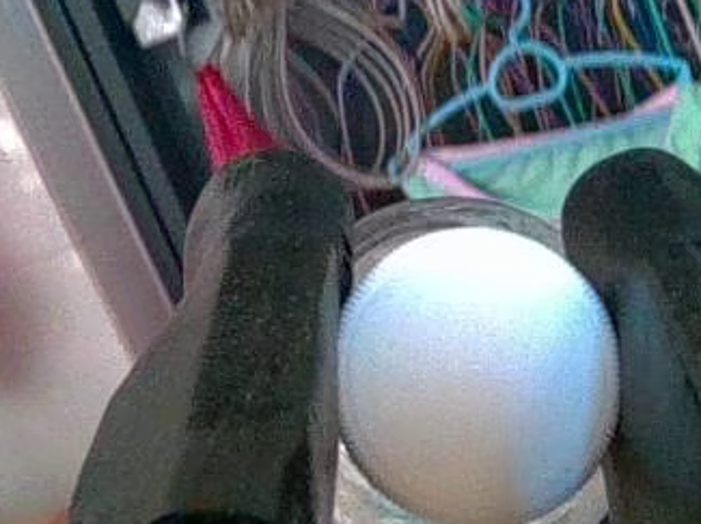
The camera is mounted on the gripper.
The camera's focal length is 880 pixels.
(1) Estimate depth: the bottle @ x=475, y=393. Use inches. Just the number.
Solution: 3.1
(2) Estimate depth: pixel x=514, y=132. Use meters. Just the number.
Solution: 0.662
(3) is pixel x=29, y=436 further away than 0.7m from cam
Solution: Yes.
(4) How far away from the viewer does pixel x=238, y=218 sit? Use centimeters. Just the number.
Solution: 8.5
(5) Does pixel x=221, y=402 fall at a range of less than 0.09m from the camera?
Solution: Yes.
